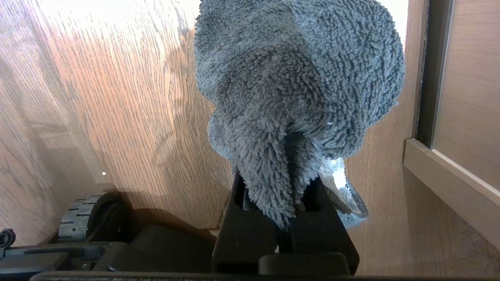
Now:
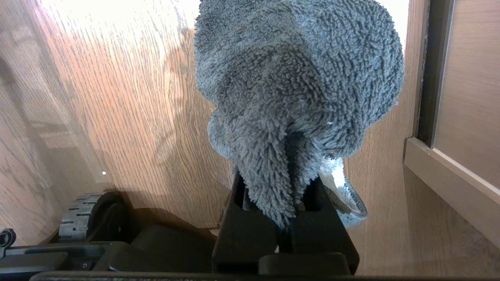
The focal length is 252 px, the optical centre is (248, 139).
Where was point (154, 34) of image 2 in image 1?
[155, 35]
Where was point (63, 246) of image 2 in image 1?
[63, 247]
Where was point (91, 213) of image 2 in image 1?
[90, 214]
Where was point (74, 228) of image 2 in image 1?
[74, 229]
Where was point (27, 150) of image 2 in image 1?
[27, 150]
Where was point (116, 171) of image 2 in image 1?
[116, 172]
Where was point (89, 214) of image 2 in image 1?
[88, 214]
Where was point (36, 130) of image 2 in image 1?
[36, 130]
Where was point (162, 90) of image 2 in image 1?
[162, 91]
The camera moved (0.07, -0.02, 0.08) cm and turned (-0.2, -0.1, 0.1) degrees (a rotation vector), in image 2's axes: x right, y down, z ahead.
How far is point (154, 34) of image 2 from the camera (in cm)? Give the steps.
Same point in image 1: (155, 35)
Lens distortion: small
Corrected for the turn = (155, 35) rotated by (0.2, 0.1, -0.1) degrees = (155, 34)
Shift in x = 155 - 154 = 1 px, too small to triangulate
Estimated depth ≈ 41.6 cm
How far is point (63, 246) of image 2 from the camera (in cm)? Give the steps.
Same point in image 1: (63, 247)
Lens distortion: small
Corrected for the turn = (63, 247) rotated by (0.2, 0.1, -0.1) degrees = (64, 246)
Shift in x = 64 - 63 = 1 px, too small to triangulate
Estimated depth ≈ 37.2 cm
